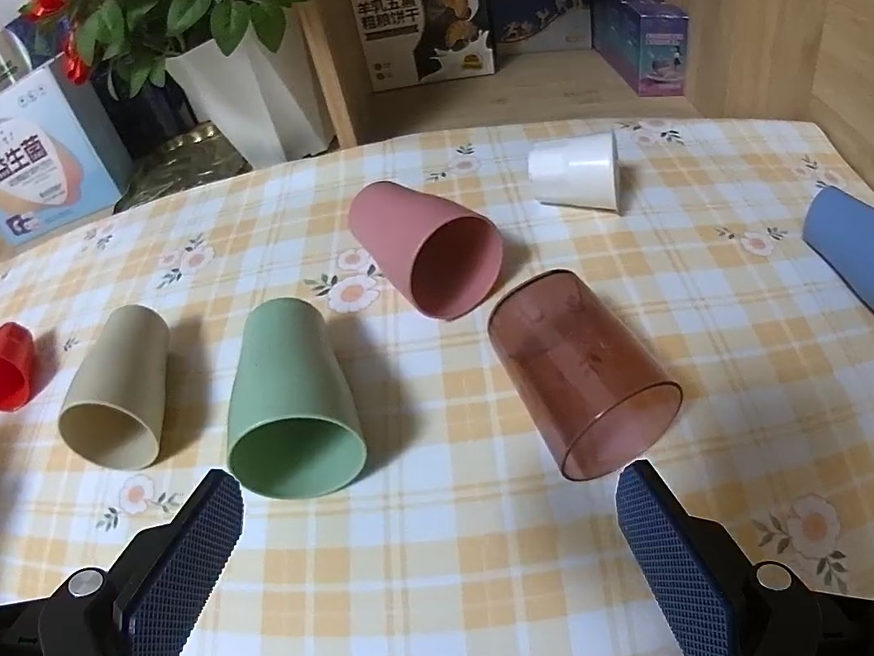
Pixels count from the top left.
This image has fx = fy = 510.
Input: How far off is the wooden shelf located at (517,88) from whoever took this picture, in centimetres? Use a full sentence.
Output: The wooden shelf located at (517,88) sits 60.1 centimetres from the camera.
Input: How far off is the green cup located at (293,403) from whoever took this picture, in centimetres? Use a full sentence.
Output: The green cup located at (293,403) sits 23.2 centimetres from the camera.
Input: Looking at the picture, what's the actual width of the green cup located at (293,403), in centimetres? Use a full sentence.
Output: The real-world width of the green cup located at (293,403) is close to 6.3 centimetres.
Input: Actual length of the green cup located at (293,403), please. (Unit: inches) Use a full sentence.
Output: Along its longest axis, the green cup located at (293,403) measures 4.6 inches.
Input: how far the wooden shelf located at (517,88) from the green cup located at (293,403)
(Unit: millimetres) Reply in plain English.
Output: Straight-line distance, the wooden shelf located at (517,88) to the green cup located at (293,403): 544 millimetres.
